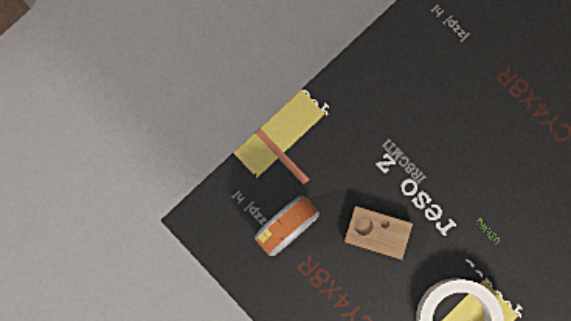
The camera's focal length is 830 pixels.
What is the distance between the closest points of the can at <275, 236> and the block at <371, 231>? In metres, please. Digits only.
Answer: 0.043
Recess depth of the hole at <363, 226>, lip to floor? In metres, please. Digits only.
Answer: 0.008
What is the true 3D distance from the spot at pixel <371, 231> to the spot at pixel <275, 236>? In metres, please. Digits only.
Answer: 0.134
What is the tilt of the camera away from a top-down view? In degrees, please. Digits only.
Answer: 7
